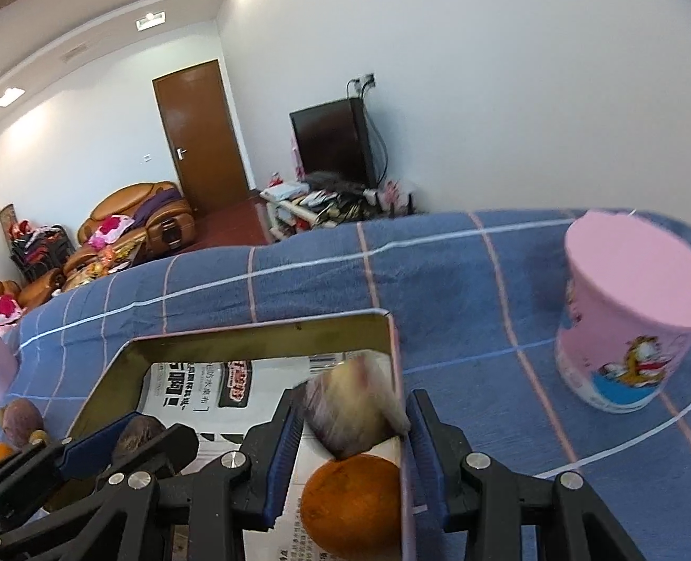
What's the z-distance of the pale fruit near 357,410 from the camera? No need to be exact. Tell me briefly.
The camera is 95 mm from the pale fruit near 357,410.
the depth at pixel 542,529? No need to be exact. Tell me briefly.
54 mm.
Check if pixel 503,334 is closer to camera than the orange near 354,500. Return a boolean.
false
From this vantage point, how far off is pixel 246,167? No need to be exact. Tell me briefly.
Roughly 4087 mm.
